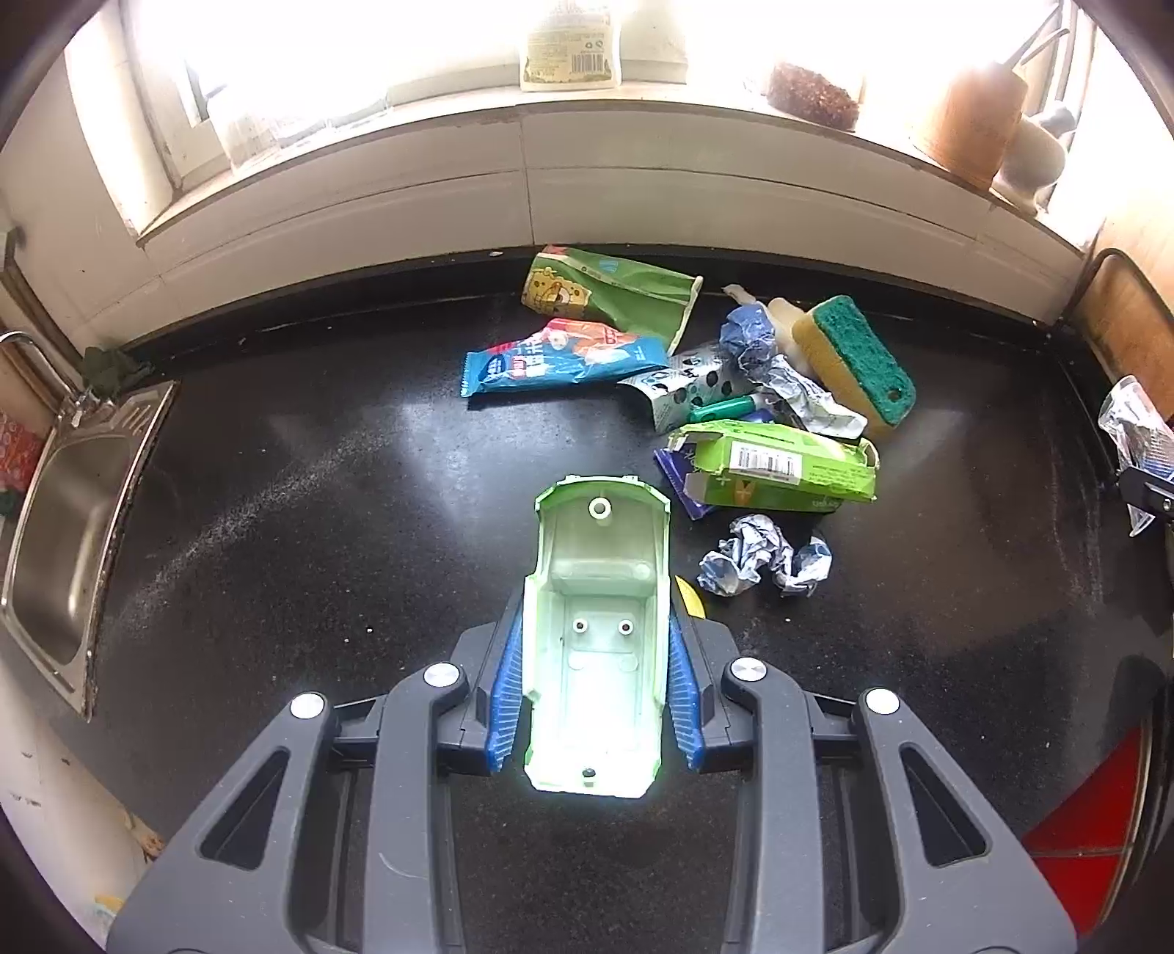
> Distance from camera: which is greater, the blue snack packet seen at (x=569, y=352) or the torn green cardboard box seen at (x=743, y=465)? Tell me briefly.
That's the blue snack packet.
> How long does the blue snack packet seen at (x=569, y=352) measure from end to end? Roughly is fine. Tell me briefly.
It's about 15 centimeters long.
> please estimate depth for the yellow-and-green scouring sponge
Roughly is fine. Tell me briefly.
Depth: 26 centimeters.
